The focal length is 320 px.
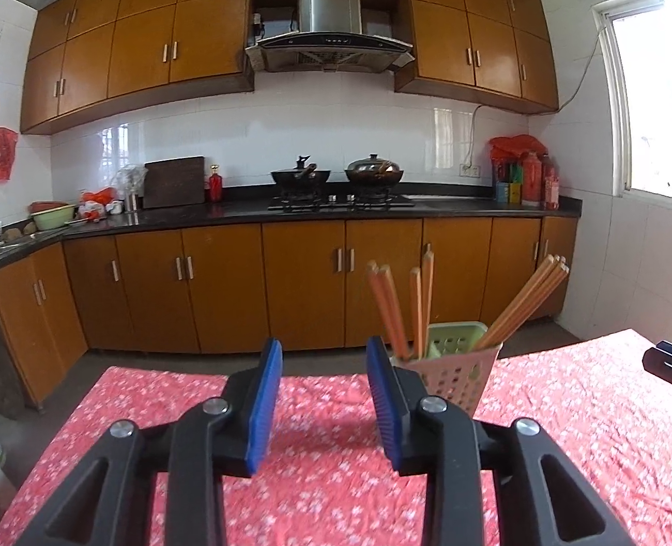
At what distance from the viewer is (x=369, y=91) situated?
5.802ft

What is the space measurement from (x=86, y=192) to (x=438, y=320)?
8.049 ft

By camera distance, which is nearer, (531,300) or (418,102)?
(531,300)

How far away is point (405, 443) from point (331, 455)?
334 mm

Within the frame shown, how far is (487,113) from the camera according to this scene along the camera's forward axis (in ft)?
6.192

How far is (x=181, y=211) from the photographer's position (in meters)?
1.557

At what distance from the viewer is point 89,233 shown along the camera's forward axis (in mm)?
1256

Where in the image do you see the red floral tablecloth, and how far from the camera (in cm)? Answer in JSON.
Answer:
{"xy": [305, 490], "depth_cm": 29.6}

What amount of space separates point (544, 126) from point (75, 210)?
134.03 inches

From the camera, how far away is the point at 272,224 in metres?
1.383

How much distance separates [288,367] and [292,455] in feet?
4.100

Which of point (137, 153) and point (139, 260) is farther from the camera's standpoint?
point (137, 153)

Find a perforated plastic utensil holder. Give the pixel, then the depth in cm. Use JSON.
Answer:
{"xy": [455, 371], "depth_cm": 33.1}

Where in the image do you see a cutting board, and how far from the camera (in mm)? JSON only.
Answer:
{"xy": [173, 181], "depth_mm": 1704}

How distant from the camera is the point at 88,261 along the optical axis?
1.296 m

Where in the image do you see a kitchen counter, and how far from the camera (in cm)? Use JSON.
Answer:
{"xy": [326, 214], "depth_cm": 140.5}

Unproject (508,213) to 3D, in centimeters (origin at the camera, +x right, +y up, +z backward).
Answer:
(94.0, 32.1, -152.2)

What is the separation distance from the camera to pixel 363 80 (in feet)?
5.719

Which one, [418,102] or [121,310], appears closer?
[121,310]

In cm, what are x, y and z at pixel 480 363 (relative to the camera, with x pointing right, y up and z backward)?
(16.7, -10.4, -32.9)

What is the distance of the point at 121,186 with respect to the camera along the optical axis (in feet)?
5.299
